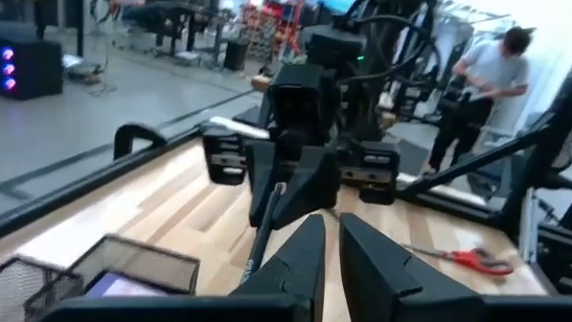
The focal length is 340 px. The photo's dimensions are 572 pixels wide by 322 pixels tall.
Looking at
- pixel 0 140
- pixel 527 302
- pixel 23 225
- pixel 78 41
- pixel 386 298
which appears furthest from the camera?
pixel 78 41

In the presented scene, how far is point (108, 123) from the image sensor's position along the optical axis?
3172 mm

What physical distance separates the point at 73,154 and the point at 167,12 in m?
3.84

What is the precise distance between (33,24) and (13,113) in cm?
112.7

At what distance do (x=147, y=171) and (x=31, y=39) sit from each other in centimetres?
350.6

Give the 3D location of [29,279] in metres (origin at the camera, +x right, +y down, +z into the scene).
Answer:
(-0.181, 0.084, 0.245)

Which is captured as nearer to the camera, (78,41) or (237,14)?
(78,41)

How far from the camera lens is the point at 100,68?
446.0cm

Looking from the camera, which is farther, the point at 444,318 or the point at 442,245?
the point at 442,245

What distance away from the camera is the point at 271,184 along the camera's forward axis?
279 millimetres

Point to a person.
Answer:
(489,79)

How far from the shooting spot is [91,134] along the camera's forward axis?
288.6 centimetres

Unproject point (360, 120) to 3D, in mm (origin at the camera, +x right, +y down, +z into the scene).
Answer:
(69, -37, 310)

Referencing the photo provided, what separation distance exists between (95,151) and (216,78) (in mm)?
3240

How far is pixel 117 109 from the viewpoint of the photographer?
3.57m

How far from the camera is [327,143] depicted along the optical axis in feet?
1.01

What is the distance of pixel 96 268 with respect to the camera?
0.36 meters

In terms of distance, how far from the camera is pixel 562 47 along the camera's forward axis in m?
3.47
